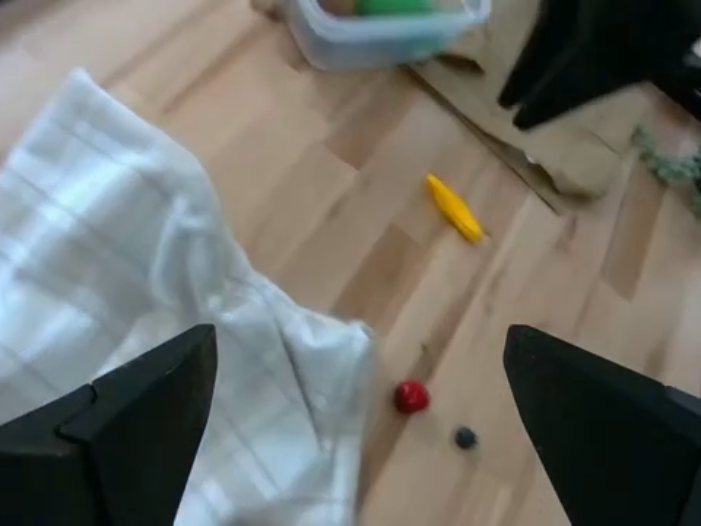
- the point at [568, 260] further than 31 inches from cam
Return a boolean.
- false
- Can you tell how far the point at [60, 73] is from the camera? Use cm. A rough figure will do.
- That's 32 centimeters.
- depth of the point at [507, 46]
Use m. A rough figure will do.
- Maybe 0.50 meters.
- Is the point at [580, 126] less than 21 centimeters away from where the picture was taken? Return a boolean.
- false
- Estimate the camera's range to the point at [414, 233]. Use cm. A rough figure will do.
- Approximately 38 centimeters.
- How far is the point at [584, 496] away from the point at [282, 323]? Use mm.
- About 200 millimeters.
